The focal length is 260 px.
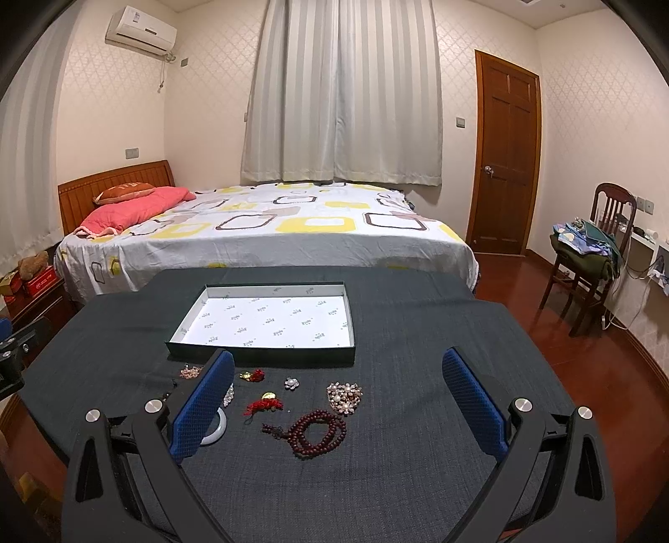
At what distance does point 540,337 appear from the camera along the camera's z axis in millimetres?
1159

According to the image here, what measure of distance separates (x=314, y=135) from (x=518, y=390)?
208.1 centimetres

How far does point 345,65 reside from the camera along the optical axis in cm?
151.1

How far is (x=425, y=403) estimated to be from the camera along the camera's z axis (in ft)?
1.042

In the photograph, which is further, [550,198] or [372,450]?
[550,198]

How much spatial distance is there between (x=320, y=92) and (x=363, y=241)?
1.664 metres

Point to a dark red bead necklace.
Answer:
(316, 432)

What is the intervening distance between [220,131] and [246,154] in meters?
0.388

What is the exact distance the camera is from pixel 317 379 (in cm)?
36.6

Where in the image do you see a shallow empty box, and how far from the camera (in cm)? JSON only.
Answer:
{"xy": [259, 355], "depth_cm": 37.8}

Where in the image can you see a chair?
[594,259]

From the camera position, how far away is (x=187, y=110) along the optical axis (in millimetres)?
1709

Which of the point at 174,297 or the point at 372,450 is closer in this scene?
the point at 372,450

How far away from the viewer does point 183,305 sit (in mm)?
533

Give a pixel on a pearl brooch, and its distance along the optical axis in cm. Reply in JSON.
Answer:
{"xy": [344, 397], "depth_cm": 32.6}

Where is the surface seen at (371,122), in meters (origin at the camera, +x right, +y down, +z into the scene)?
(0.266, -1.244, 1.736)

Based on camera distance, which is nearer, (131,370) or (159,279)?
(131,370)

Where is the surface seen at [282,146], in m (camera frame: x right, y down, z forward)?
(-0.453, -1.096, 1.861)

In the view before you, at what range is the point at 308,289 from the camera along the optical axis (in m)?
0.566

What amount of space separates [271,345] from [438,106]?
220.4cm

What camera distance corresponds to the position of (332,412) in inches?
12.29

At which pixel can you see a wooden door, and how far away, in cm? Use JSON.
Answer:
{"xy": [506, 167], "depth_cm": 188.6}
